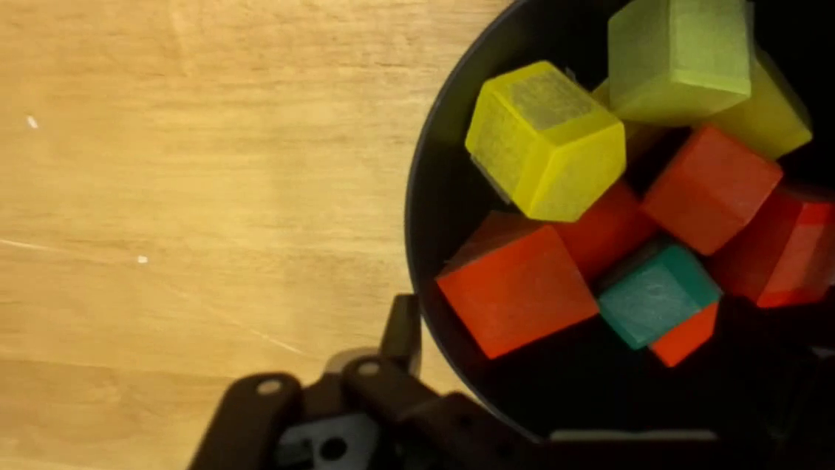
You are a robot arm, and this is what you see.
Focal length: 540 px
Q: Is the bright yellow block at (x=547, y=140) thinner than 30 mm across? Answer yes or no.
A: No.
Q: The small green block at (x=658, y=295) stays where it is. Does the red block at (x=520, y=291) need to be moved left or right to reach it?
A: right
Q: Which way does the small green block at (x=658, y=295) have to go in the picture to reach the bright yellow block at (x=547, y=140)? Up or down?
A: up
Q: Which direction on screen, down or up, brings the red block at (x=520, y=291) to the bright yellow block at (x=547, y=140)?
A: up
